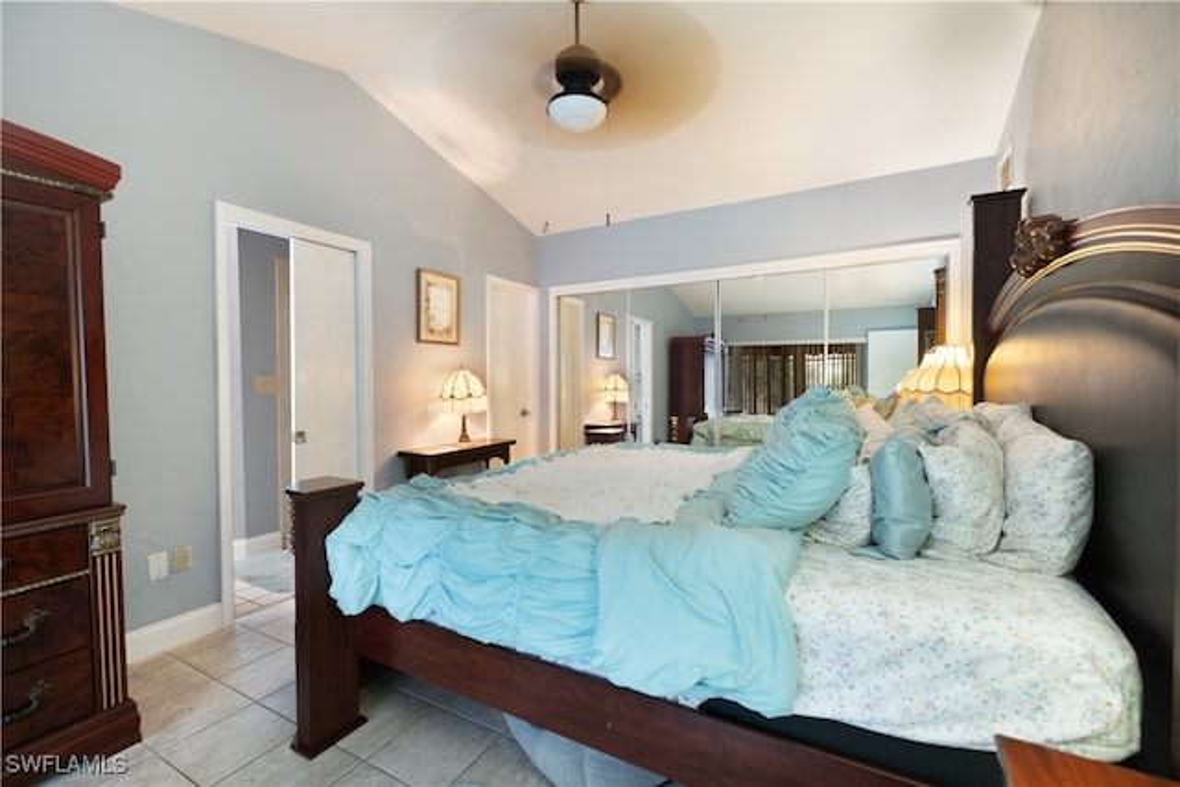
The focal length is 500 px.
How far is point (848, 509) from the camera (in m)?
1.386
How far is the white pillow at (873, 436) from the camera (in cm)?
189.2
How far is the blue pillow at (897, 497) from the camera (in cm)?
129.9
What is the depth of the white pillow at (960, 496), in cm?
128.0
